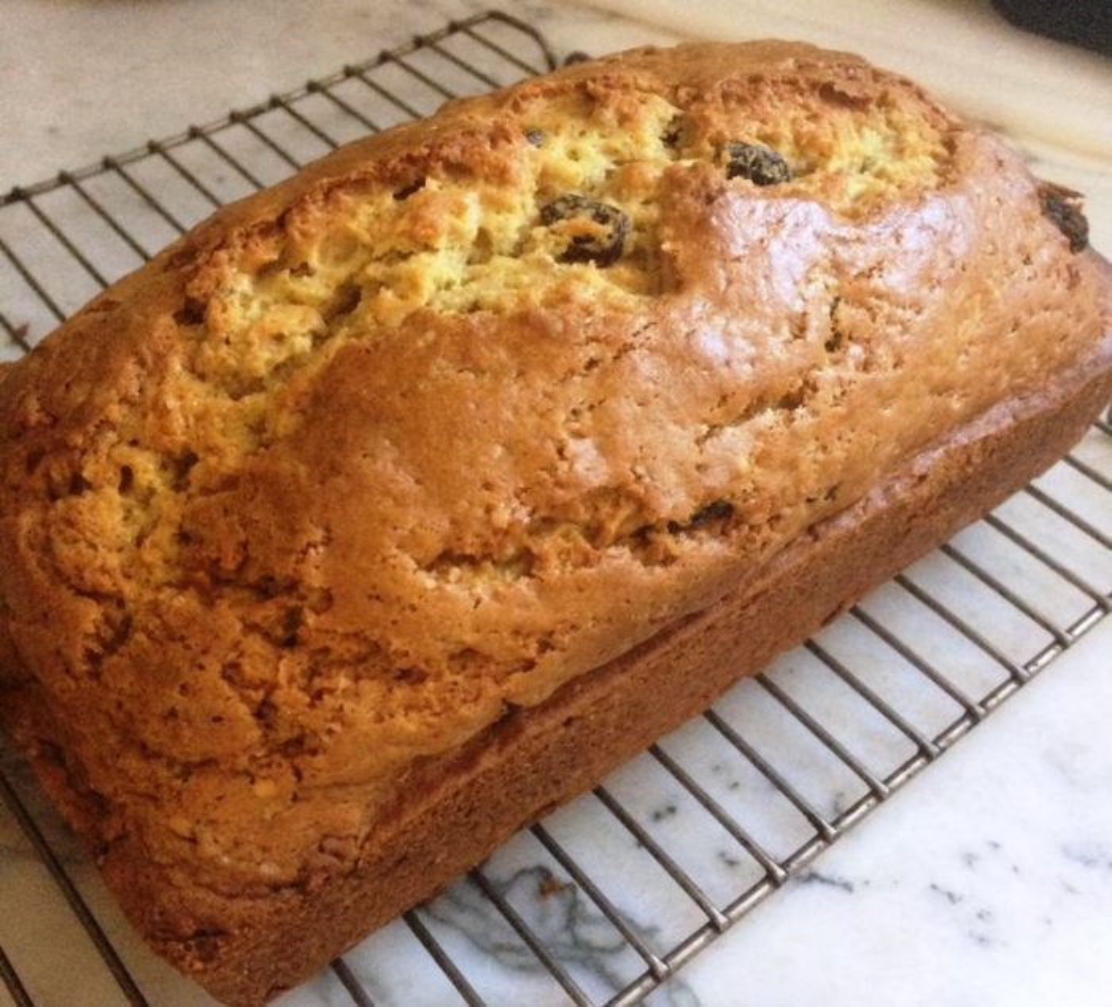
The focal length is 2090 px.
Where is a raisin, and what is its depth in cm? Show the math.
Position in the image: (590, 242)
Edges: (548, 204), (621, 251)
Size in the image = sqrt((621 - 548)^2 + (251 - 204)^2) = 87 px
True size: about 1.6 cm
Distance = focal length * true size / size in the image = 2090 * 1.6 / 87 = 38.4 cm
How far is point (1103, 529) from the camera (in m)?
0.468
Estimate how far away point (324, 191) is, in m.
0.389
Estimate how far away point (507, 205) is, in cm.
38.7
